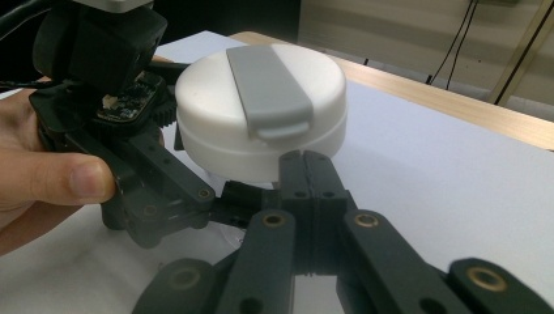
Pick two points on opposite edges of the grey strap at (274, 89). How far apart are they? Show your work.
True span ≈ 2.1 cm
Edges: (240, 99), (297, 83)
Span in the image = √((297 - 240)² + (99 - 83)²) = 59 px
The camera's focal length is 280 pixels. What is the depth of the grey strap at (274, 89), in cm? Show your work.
Distance = focal length × true span / span in the image = 280 × 2.1 / 59 = 10.0 cm
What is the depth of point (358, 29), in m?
1.396
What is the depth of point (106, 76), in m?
0.114
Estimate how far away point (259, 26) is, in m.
1.112
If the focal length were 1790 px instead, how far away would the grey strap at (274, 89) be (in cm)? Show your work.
Distance = focal length × true span / span in the image = 1790 × 2.1 / 59 = 63.7 cm
